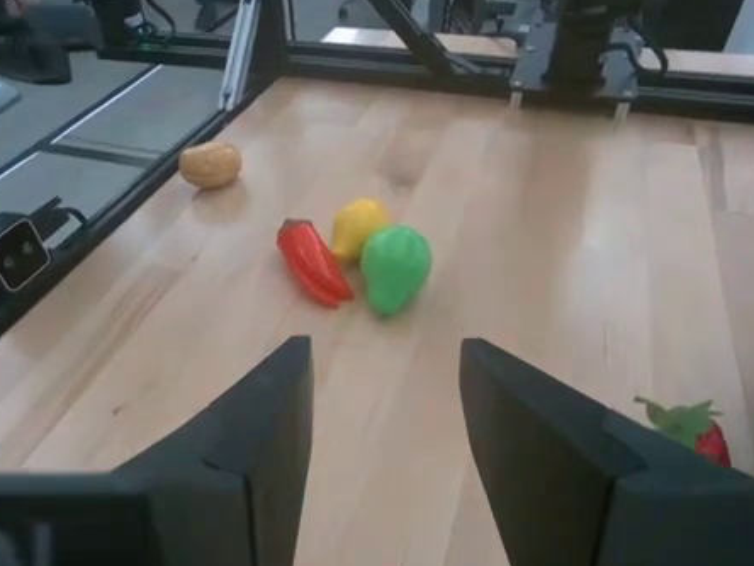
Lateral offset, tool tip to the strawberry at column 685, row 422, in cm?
right 17.4 centimetres
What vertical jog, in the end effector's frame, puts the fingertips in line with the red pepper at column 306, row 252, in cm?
down 6.7 centimetres
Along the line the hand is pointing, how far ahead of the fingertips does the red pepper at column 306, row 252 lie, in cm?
about 29.1 centimetres
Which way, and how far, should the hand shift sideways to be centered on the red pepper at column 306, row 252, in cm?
left 2.6 centimetres
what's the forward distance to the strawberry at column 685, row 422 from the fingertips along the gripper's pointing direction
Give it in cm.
about 14.2 centimetres
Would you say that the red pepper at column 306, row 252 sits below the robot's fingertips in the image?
no
